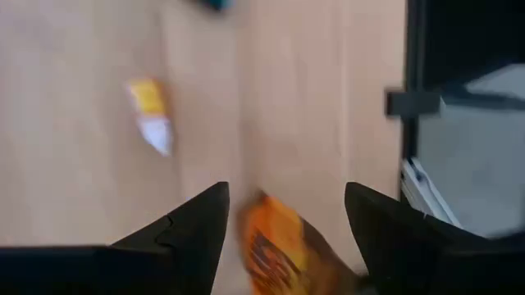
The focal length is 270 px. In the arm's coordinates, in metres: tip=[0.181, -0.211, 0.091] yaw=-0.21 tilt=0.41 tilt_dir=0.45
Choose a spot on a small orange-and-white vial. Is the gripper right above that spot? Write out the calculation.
Small orange-and-white vial: pixel (151, 115)
Going straight down, the gripper lands at: (234, 161)
Gap right in the image ≈ -0.058 m
Gap up in the image ≈ 0.035 m
Image right, in the arm's axes = (cos(yaw), sin(yaw)) = (cos(-0.21), sin(-0.21)) = (0.978, -0.208)
Image up, in the arm's axes = (-sin(yaw), cos(yaw)) = (0.208, 0.978)
Move = gap right × image right + gap up × image up = -0.058 × (0.978, -0.208) + 0.035 × (0.208, 0.978) = (-0.049, 0.046) m
Goal = tip + move = (0.181, -0.211) + (-0.049, 0.046) = (0.132, -0.165) m
Distance to move = √((-0.049)² + 0.046²) = 0.067 m
Lined up (within 0.02 m)? 0.067 ≥ 0.02, so no
